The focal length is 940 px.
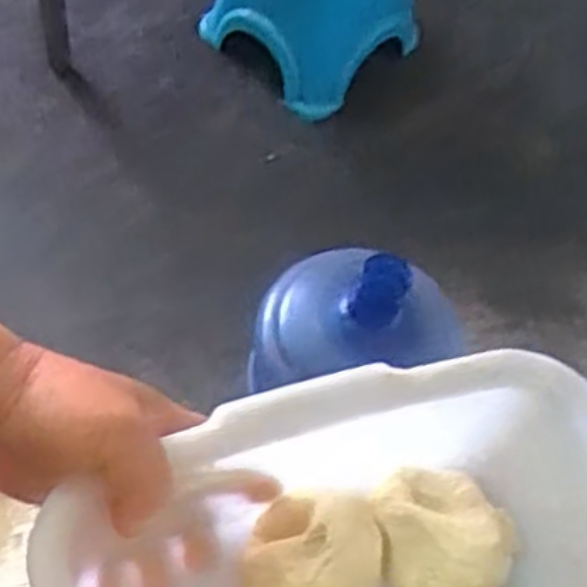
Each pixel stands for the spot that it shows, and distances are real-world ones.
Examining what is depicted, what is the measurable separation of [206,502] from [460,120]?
4.545 ft

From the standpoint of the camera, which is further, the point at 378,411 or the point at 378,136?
the point at 378,136

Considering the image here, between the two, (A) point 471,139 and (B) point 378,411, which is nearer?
(B) point 378,411

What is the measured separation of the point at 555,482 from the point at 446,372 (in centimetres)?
8.0

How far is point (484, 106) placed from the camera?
1739 millimetres

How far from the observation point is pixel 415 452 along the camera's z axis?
0.46 metres

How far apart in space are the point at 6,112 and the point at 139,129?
0.819 ft

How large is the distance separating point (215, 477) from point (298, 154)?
4.264 feet

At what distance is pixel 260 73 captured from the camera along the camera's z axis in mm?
1739

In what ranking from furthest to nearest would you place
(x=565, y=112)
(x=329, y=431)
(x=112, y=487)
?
(x=565, y=112) → (x=329, y=431) → (x=112, y=487)

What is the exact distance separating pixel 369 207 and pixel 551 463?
1189 millimetres

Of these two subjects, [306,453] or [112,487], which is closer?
[112,487]

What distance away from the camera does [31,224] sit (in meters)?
1.62

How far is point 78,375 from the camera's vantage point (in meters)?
0.37

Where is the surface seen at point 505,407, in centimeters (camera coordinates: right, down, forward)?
(10.0, 5.5, 45.4)

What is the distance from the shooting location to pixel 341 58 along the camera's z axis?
5.510 ft

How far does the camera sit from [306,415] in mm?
402

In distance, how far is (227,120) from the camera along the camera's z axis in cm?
170.9

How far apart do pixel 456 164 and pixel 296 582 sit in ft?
4.40

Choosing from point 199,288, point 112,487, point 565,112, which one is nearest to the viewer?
point 112,487

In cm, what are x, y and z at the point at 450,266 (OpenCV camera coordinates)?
(25.7, -4.1, 160.8)

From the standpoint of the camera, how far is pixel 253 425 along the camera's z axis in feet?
1.29

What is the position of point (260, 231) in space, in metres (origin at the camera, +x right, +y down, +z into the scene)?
(-0.058, -0.103, 1.616)
